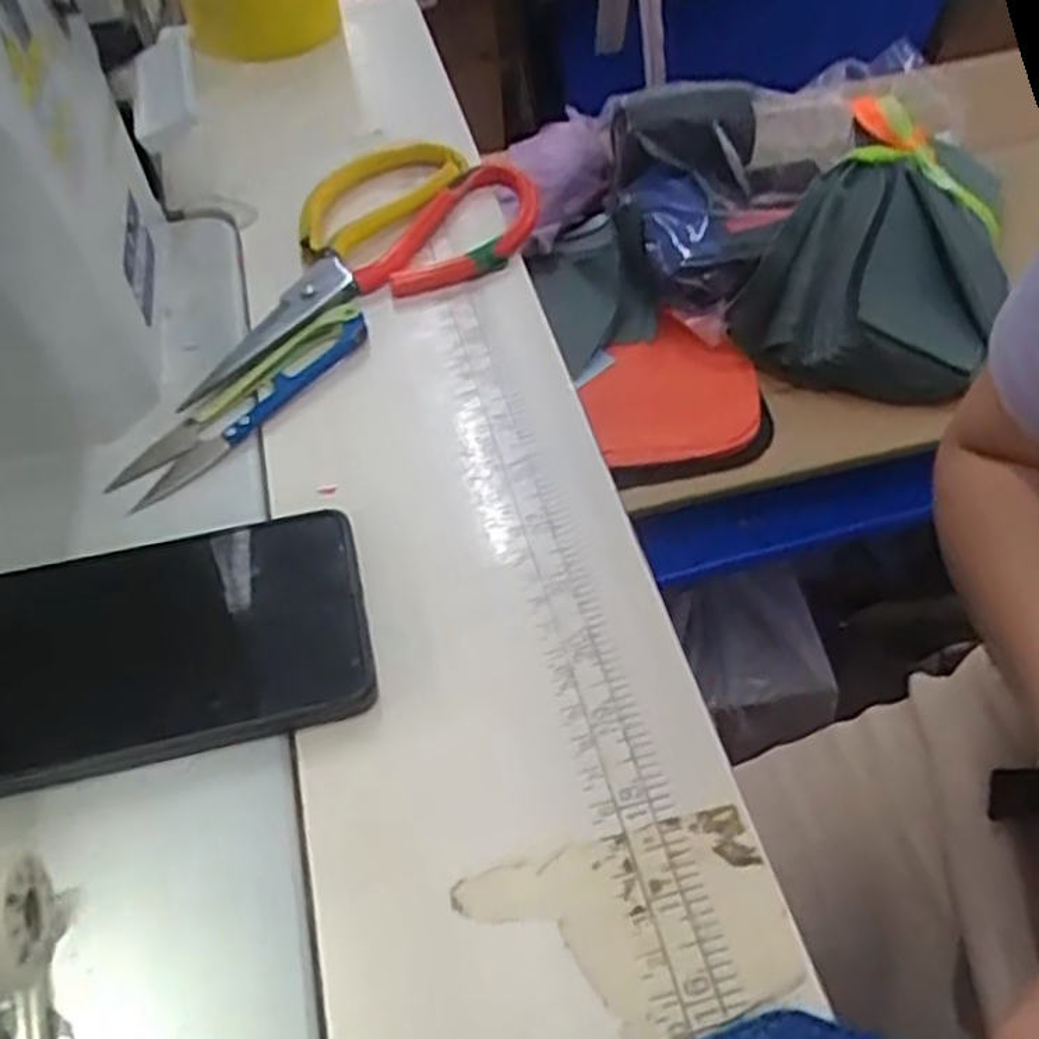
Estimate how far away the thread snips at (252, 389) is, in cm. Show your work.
Opposite edges: (130, 509), (364, 318)
Actual span ~ 11.9 cm
Apparent span = sqrt((364 - 130)**2 + (509 - 318)**2) = 302 px
Focal length ~ 940 px
Distance from the camera = focal length * actual span / apparent span = 940 * 11.9 / 302 = 37.0 cm
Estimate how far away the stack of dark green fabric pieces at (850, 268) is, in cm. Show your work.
Opposite edges: (908, 161), (771, 374)
Actual span ~ 19.6 cm
Apparent span = sqrt((908 - 771)**2 + (374 - 161)**2) = 253 px
Distance from the camera = focal length * actual span / apparent span = 940 * 19.6 / 253 = 72.8 cm
